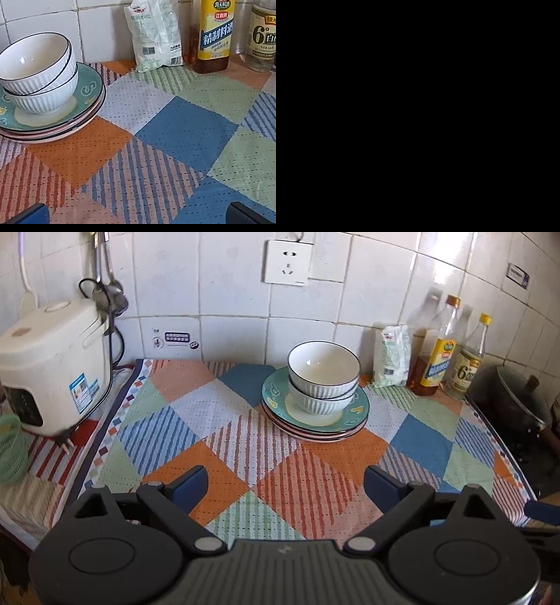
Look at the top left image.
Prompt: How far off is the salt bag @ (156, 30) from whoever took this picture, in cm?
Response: around 54.6 centimetres

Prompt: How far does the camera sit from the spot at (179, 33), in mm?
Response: around 572 millimetres

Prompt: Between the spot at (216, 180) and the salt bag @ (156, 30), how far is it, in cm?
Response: around 31.1 centimetres

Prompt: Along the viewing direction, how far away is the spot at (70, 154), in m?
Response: around 0.419 metres

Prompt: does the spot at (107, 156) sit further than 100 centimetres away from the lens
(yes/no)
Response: no

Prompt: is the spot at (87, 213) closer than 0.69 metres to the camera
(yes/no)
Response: yes

